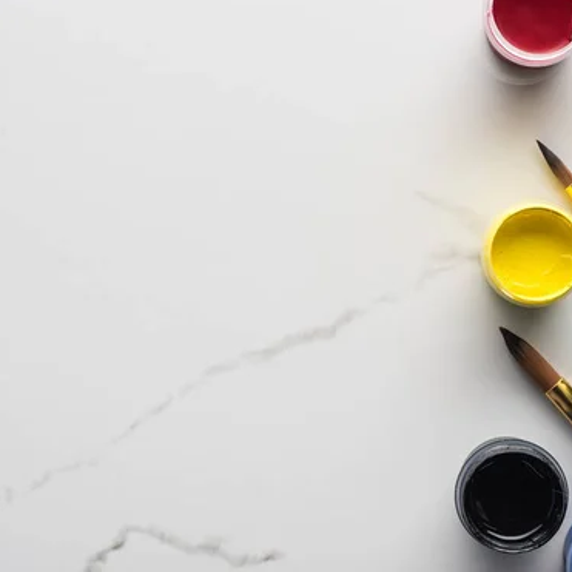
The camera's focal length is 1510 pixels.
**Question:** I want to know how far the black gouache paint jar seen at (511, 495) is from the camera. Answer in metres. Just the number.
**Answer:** 0.501

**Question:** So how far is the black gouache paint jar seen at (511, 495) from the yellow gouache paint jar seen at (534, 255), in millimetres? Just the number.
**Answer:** 80

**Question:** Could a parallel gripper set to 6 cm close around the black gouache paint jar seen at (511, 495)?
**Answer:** yes

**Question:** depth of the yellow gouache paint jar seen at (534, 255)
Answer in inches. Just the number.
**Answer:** 19.8

